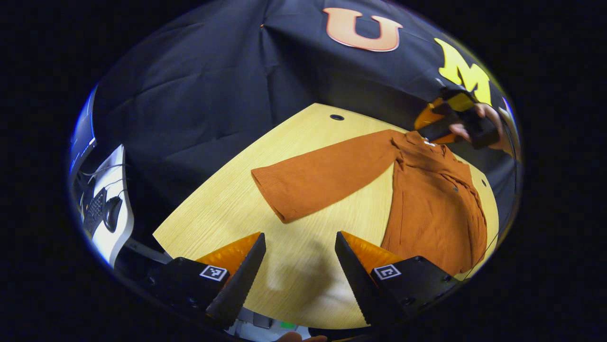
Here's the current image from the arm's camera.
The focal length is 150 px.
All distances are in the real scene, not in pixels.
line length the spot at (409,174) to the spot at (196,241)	17 inches
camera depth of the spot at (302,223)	8 inches
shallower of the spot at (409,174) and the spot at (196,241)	the spot at (196,241)
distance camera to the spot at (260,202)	8 inches
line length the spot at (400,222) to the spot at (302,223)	7 inches
